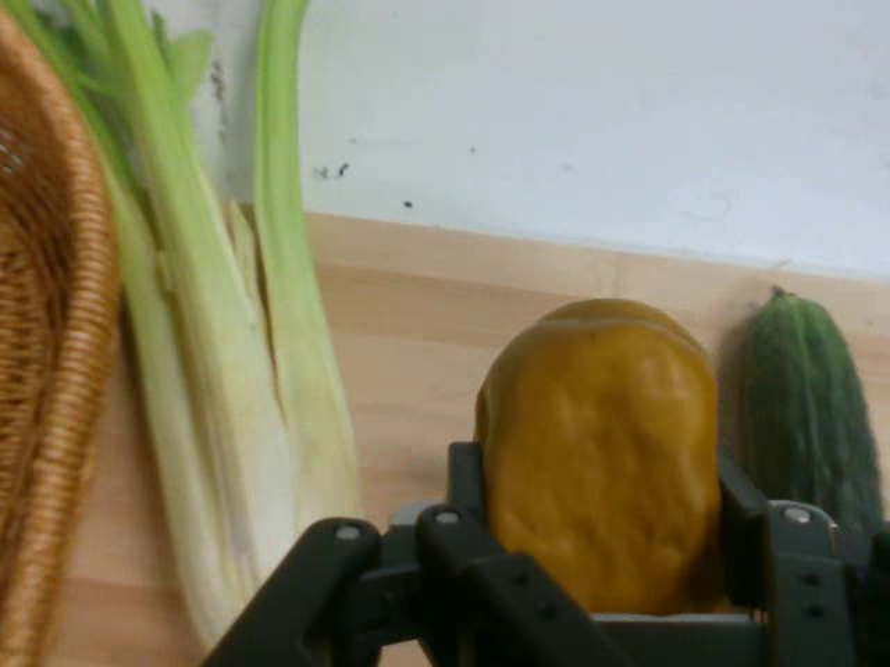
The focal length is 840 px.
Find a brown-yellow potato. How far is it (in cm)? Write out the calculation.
Position in the image: (601, 450)
Endpoints: (483, 466), (716, 451)
Span in pixels = sqrt((716 - 483)^2 + (466 - 451)^2) = 233 px
Real span: about 4.1 cm
Depth = focal length * real span / span in pixels = 840 * 4.1 / 233 = 14.8 cm
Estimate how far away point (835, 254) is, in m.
0.317
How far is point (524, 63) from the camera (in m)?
0.338
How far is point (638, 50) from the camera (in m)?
0.341
